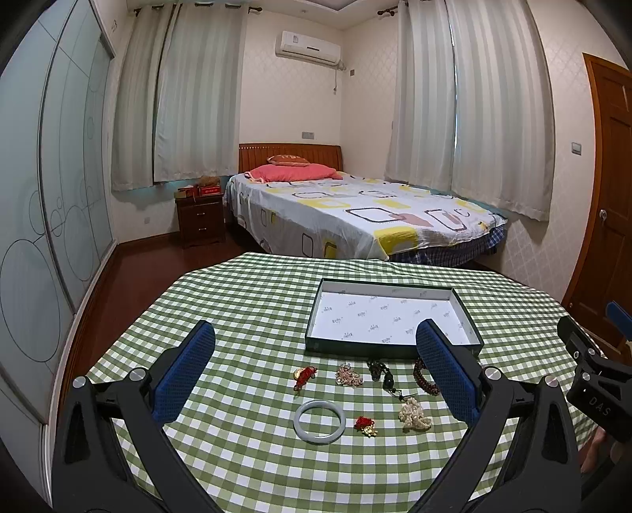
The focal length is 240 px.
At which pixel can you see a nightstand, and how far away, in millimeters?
[200, 220], 2112 millimeters

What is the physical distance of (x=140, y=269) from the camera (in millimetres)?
1698

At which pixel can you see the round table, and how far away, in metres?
(257, 308), 0.519 metres

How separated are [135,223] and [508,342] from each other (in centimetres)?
291.7

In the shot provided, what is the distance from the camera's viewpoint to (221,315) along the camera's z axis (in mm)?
485

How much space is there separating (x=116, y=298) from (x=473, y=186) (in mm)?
2860

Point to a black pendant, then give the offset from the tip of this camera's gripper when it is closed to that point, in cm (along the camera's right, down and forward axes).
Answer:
[381,371], offset (10.5, 15.4, 22.1)

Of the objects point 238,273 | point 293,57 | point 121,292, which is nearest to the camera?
point 238,273

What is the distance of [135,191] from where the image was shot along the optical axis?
1.932 meters

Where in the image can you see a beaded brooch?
(348, 374)

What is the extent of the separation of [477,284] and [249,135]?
262.4cm

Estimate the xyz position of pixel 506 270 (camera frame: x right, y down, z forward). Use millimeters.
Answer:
(1554, 127, 1535)

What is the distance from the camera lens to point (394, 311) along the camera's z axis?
51.6 centimetres

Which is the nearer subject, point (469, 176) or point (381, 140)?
point (469, 176)

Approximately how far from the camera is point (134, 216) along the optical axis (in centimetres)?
201.9

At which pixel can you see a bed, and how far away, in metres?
(355,213), 1.049 metres

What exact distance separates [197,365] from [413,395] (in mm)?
341

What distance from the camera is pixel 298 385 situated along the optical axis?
0.329 meters

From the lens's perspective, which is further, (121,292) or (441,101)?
(441,101)

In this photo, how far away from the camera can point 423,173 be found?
2.014 meters

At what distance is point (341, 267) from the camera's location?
706 mm

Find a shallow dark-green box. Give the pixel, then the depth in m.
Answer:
[395,351], 0.375 m

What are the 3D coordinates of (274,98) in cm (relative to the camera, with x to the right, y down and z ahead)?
(-48.8, -183.7, 241.2)
